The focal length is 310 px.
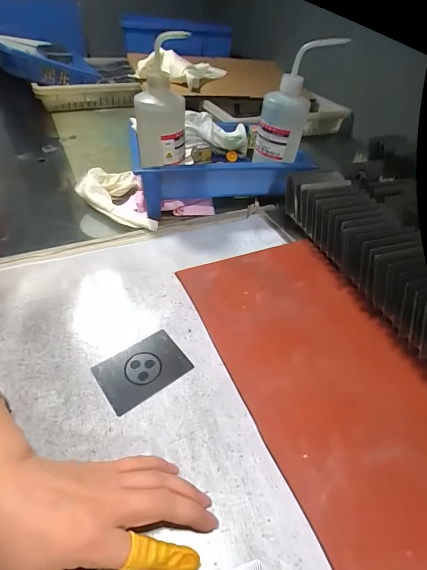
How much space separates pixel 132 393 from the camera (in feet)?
1.008

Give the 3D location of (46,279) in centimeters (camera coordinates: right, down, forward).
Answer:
(-21.6, -0.7, 40.6)

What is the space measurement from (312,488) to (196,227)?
391 millimetres

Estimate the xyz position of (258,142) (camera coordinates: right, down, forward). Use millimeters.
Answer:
(76, -238, 526)

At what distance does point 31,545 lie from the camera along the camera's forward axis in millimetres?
182

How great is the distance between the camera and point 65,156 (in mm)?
772

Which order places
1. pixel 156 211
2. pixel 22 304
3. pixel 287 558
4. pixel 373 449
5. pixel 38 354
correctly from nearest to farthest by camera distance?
pixel 287 558, pixel 373 449, pixel 38 354, pixel 22 304, pixel 156 211

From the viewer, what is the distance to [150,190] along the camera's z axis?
506 mm

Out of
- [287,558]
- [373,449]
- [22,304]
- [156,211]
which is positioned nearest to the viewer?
[287,558]

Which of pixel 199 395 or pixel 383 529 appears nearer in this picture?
pixel 383 529

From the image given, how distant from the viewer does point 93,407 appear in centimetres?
29.3

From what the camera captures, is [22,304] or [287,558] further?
[22,304]

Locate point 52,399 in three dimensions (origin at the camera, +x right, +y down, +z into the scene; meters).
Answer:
(-0.151, 0.107, 0.295)

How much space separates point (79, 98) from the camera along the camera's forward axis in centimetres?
94.8

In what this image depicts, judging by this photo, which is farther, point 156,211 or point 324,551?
point 156,211

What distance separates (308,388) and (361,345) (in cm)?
9.0

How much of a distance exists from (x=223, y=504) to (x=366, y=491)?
11.5 centimetres

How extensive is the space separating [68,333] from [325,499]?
0.958 ft

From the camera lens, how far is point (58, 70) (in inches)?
37.38

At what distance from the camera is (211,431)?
0.934 ft

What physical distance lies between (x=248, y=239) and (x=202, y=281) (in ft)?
0.427

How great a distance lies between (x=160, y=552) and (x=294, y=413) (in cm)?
15.4

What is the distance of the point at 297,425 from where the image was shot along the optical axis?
28.9 cm
